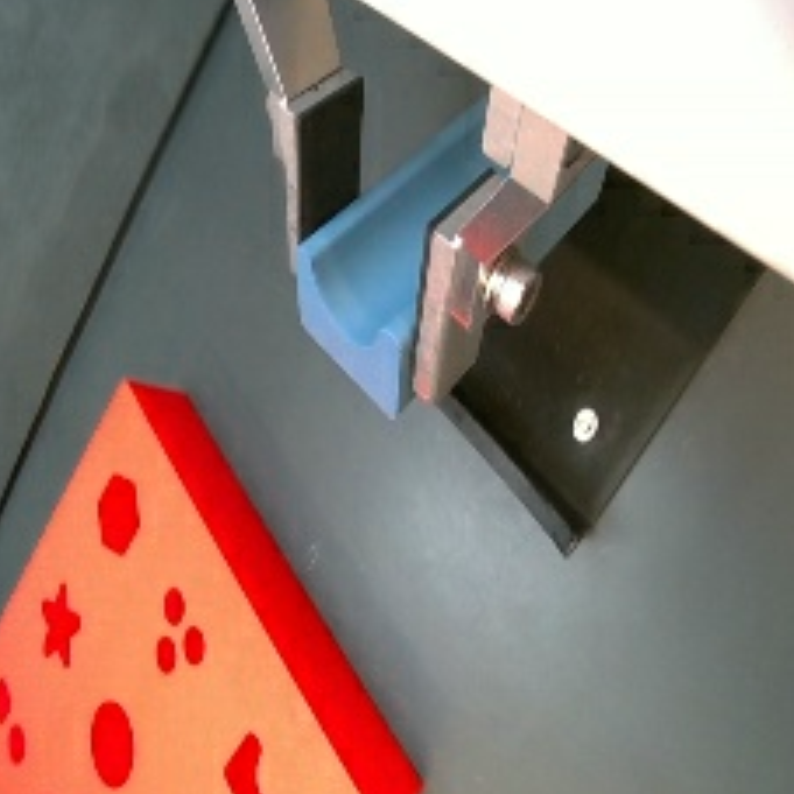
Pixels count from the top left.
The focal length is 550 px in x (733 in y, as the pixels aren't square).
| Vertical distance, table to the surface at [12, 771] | 0.050 m |
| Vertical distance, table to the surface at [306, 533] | 0.000 m |
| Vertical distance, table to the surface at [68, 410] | 0.000 m |
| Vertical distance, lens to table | 0.271 m |
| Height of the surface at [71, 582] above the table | 0.050 m |
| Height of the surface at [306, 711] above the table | 0.049 m |
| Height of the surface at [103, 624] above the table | 0.050 m |
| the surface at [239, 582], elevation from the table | 0.048 m |
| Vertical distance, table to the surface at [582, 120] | 0.194 m |
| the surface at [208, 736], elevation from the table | 0.049 m |
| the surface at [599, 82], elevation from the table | 0.197 m |
